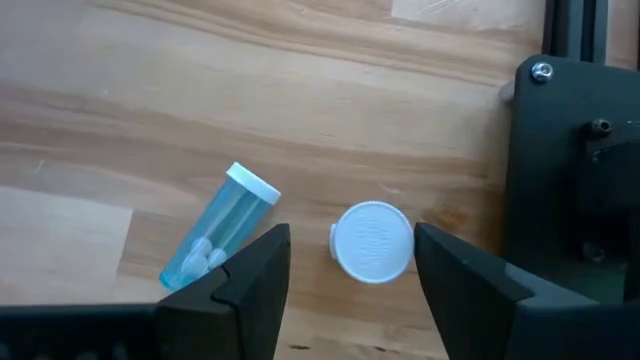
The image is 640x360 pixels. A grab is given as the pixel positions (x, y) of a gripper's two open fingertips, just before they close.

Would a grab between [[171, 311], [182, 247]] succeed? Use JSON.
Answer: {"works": false, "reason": "finger_hits_object"}

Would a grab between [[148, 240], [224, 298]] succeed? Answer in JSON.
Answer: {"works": true}

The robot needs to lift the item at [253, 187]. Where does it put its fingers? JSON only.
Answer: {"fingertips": [[226, 164], [287, 210]]}

